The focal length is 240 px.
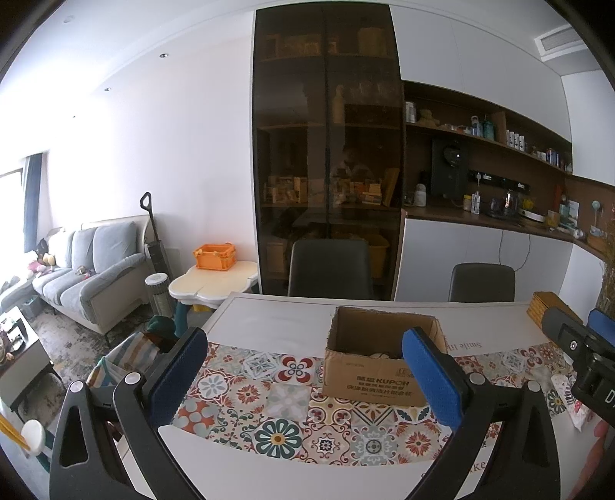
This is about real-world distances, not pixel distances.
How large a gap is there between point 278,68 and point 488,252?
161.8cm

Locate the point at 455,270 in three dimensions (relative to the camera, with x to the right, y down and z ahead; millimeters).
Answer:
(583, 37, 785)

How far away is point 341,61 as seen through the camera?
95.7 centimetres

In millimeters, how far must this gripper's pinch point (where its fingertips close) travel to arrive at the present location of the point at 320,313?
655

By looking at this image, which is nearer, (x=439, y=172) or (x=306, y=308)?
(x=306, y=308)

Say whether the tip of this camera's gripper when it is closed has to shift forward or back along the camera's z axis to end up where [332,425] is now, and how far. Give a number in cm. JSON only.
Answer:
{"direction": "forward", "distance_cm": 25.8}

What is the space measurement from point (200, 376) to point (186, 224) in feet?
5.472

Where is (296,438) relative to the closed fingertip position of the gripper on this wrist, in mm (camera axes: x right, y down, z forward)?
(-17, 304, 230)

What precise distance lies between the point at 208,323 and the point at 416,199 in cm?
130.3

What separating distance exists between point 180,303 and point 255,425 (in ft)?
4.294

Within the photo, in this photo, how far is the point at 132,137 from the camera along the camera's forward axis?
1.626 metres

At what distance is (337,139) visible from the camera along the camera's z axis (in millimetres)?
1170

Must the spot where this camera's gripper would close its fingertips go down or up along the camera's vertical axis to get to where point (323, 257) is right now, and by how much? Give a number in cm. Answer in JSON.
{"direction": "up", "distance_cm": 5.2}

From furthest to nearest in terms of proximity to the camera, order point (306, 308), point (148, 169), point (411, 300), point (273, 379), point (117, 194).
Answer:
point (117, 194) → point (148, 169) → point (411, 300) → point (306, 308) → point (273, 379)

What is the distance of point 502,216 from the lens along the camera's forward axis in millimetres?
1139

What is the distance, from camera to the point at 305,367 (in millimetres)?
546

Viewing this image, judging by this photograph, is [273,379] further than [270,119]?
No

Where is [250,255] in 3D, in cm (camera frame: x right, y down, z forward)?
(-43.6, -4.4, 185.0)

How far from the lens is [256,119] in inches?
45.52

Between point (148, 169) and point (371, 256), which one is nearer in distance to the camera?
point (371, 256)

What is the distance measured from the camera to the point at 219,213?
1772mm

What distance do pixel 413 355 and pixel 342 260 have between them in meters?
1.042

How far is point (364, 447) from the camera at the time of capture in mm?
332

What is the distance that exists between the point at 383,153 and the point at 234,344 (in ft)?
3.882

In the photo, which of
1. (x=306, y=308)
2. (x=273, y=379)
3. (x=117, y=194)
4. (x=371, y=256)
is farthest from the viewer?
(x=117, y=194)

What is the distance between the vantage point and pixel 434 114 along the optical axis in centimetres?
118.5

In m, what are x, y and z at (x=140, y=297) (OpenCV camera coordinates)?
(-1.539, 0.340, 1.809)
